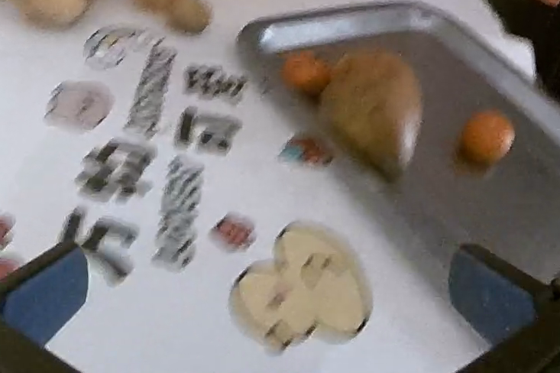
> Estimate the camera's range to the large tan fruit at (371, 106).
29.8 centimetres
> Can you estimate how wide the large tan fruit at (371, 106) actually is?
5.9 centimetres
